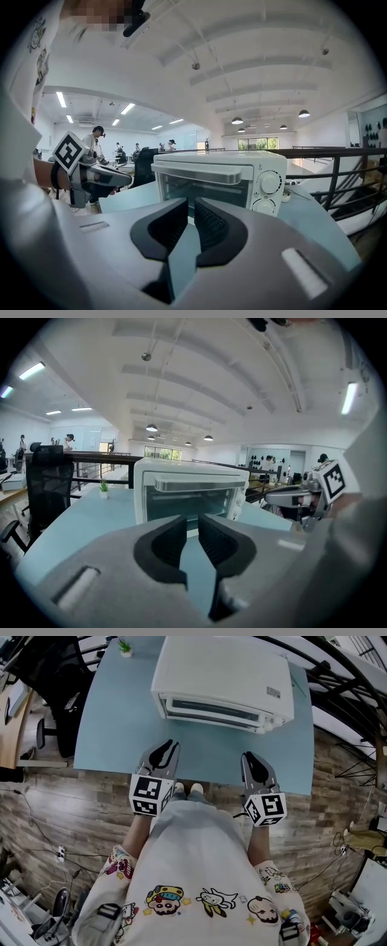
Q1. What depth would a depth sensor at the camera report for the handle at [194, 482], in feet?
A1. 0.6

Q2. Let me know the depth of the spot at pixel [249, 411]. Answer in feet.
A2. 10.6

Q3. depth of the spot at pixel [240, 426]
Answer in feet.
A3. 13.9

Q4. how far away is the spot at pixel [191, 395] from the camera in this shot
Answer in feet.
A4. 9.9

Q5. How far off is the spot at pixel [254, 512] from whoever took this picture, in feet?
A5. 1.7

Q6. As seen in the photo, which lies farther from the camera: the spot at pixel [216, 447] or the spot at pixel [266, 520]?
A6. spot at pixel [216, 447]

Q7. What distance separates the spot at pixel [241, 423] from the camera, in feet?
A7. 13.6

